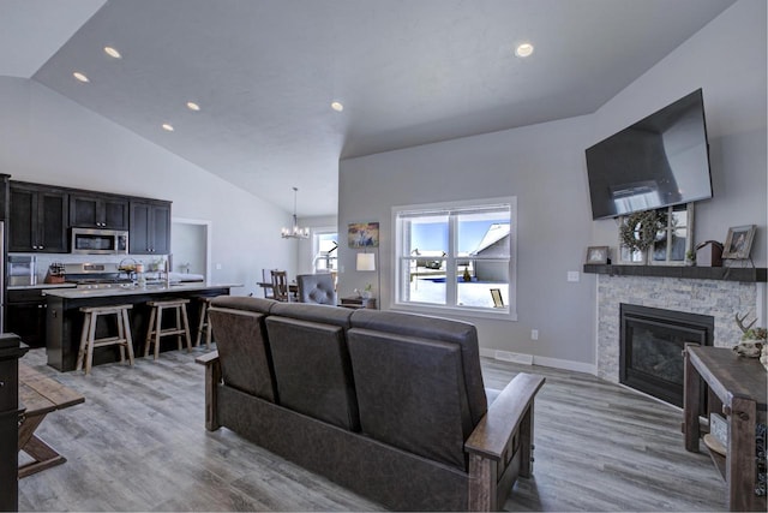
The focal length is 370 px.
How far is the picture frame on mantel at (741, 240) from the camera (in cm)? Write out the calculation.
Opposite edges: (739, 225), (739, 260)
Real span ≈ 24.9 cm
Span in pixels = 260 − 225 = 35 px
Depth = focal length × real span / span in pixels = 370 × 24.9 / 35 = 263.2 cm
